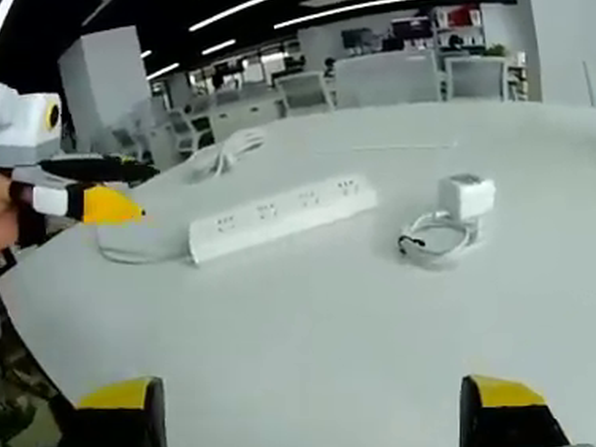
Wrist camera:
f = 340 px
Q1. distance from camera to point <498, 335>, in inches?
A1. Estimated at 6.6 inches.

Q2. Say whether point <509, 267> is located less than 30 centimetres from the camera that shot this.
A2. yes

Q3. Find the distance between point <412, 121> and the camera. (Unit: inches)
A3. 29.4 inches or so.

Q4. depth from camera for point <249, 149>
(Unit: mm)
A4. It's 783 millimetres away.

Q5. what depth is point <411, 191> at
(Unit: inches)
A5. Around 15.1 inches.

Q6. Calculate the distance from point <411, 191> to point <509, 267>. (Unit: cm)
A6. My estimate is 18.2 centimetres.

